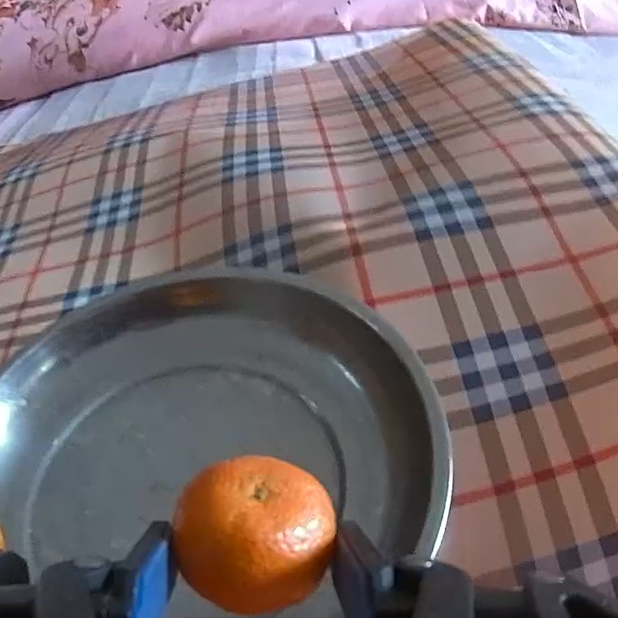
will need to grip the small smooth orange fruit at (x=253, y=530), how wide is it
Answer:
about 3.5 centimeters
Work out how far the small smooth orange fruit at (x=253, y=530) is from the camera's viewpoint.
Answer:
about 12.2 centimeters
